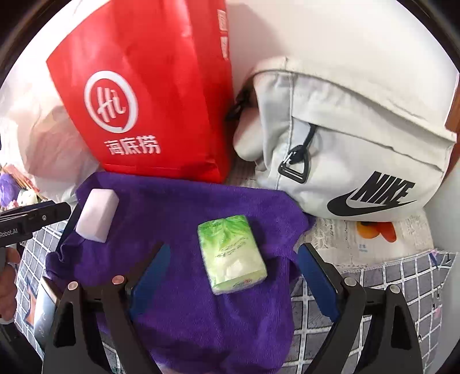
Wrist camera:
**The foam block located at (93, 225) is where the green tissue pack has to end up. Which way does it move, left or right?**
left

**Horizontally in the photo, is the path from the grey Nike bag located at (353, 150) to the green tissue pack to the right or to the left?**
left

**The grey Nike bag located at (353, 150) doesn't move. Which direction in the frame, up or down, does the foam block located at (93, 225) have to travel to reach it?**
up

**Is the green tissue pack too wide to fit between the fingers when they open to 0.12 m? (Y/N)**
N

